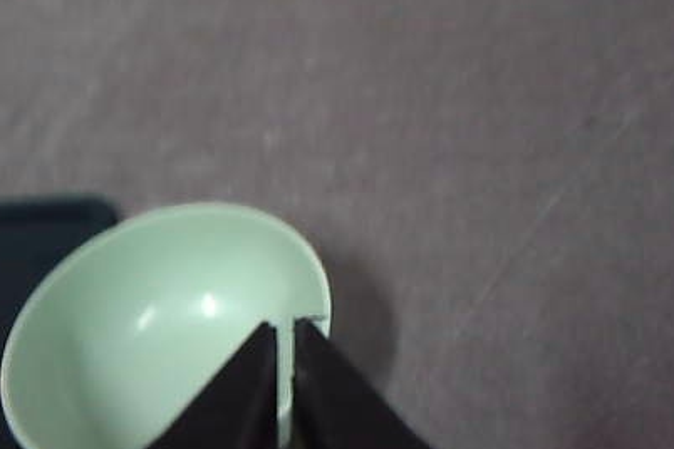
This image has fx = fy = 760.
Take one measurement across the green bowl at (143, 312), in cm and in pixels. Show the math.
True span ≈ 13.5 cm
Opposite edges: (1, 379), (329, 297)
Span in the image = √((329 − 1)² + (379 − 297)²) = 338 px
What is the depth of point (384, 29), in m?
0.551
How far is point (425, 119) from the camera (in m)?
0.463
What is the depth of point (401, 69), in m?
0.509
